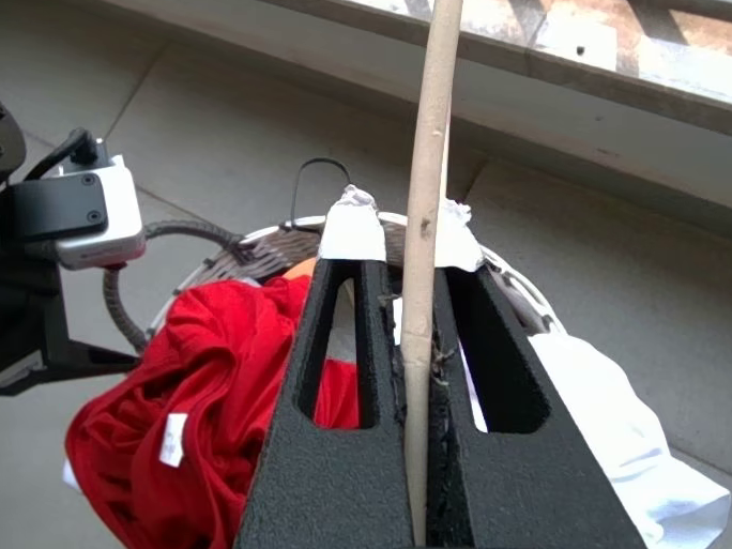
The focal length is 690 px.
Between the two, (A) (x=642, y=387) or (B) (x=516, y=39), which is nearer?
(B) (x=516, y=39)

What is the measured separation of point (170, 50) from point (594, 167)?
0.708 meters

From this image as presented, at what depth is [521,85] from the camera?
0.654 metres

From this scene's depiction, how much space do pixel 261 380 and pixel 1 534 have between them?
2.454 feet

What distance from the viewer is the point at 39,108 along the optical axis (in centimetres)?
117.2

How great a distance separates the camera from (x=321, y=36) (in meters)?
0.779

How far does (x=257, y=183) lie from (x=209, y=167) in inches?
3.58

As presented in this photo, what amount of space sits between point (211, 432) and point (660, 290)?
542 mm

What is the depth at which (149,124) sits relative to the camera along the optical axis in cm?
107.4

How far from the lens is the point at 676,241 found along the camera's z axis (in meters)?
0.763

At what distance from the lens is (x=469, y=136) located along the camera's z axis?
33.77 inches

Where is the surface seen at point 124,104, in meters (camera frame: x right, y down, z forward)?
(-0.393, -0.278, 1.104)

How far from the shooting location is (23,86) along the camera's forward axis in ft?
3.948

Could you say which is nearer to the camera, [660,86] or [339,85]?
[660,86]

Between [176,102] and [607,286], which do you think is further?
[176,102]

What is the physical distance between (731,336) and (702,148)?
22.8 centimetres

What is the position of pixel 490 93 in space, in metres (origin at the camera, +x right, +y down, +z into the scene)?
(0.127, -0.186, 0.708)

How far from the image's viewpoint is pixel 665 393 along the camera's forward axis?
731 millimetres

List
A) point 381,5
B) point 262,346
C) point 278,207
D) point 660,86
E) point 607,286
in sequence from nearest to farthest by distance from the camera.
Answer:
1. point 262,346
2. point 660,86
3. point 381,5
4. point 607,286
5. point 278,207

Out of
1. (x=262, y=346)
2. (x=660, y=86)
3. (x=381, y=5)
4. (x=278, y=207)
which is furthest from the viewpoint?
(x=278, y=207)

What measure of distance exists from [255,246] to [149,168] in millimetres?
553

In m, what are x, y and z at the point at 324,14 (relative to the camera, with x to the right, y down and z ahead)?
(-0.043, -0.274, 0.717)

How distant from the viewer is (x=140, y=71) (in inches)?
43.75
